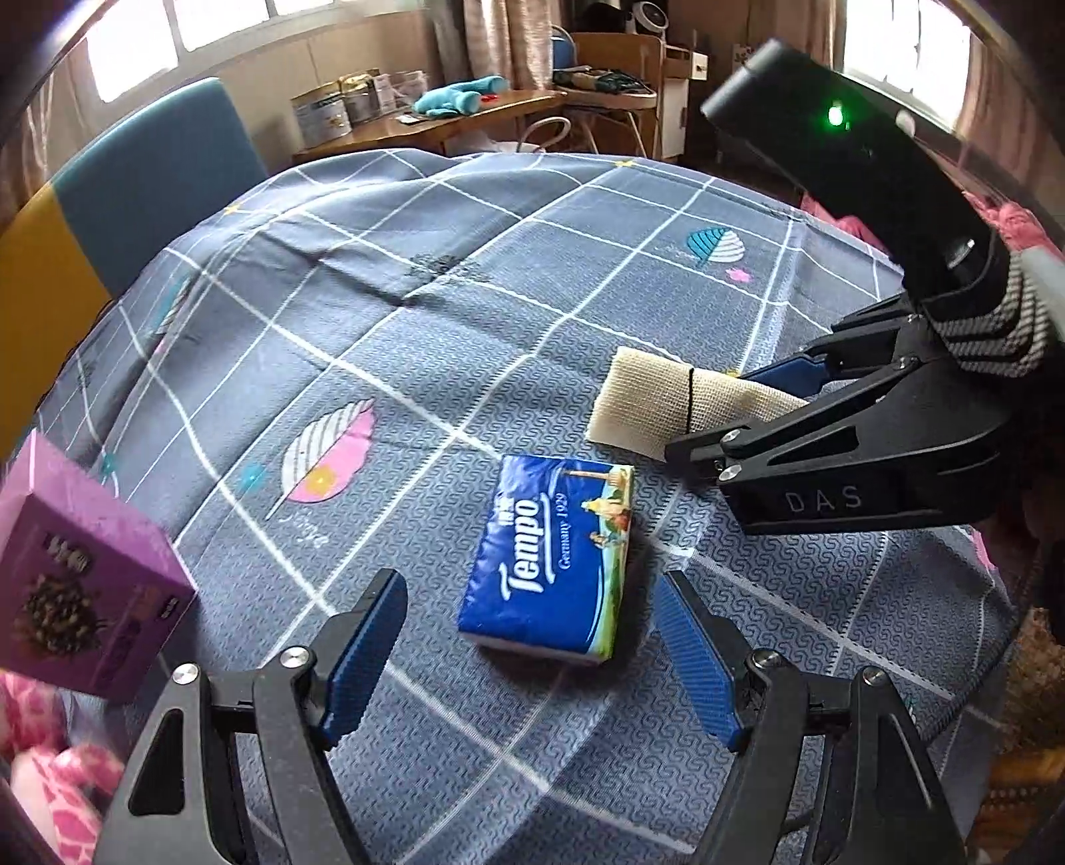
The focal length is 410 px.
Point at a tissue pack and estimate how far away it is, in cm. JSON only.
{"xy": [556, 572], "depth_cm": 13.3}
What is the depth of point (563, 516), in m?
0.143
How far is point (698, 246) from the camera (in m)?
0.279
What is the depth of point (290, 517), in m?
0.180
